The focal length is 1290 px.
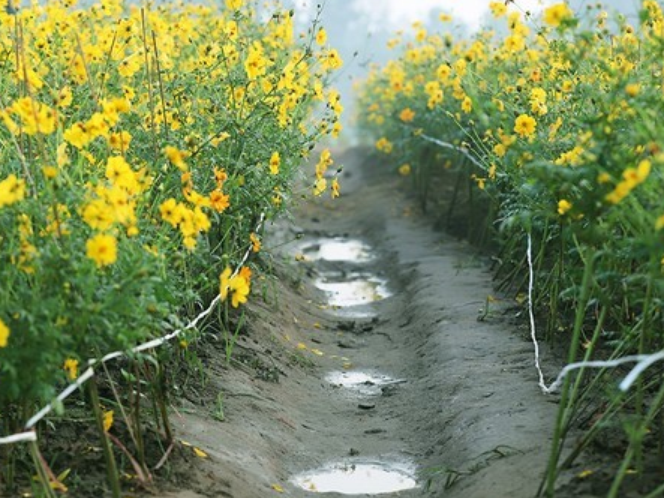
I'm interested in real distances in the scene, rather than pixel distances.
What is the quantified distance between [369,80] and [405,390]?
1254 cm

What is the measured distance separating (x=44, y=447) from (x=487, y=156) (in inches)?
135

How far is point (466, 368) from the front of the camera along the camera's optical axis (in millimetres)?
6817

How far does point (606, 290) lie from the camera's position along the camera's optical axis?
17.6 ft

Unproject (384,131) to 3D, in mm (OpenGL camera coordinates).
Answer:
(655, 1471, -16169)

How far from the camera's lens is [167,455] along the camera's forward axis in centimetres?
467

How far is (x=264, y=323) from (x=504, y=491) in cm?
281

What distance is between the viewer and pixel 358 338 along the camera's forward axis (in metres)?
8.29

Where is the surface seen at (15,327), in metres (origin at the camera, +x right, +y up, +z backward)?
(-0.92, -0.23, -3.76)

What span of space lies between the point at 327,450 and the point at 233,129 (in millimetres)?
1664

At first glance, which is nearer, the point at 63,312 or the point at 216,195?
the point at 63,312

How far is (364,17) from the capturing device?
68.1 m

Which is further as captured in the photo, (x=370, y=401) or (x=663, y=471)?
(x=370, y=401)

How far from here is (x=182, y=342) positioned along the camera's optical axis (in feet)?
15.4

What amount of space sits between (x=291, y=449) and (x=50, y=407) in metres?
2.17

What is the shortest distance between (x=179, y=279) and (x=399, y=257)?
5961 mm

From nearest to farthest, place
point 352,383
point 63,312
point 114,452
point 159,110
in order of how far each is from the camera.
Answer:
point 63,312
point 114,452
point 159,110
point 352,383

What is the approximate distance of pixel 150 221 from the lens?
464cm

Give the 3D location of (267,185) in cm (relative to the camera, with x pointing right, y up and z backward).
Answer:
(-32, 32, -648)

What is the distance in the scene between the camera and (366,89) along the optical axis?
66.0ft

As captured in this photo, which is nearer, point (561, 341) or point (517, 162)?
point (517, 162)

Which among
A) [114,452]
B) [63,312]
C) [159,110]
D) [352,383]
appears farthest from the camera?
[352,383]

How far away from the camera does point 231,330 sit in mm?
6949
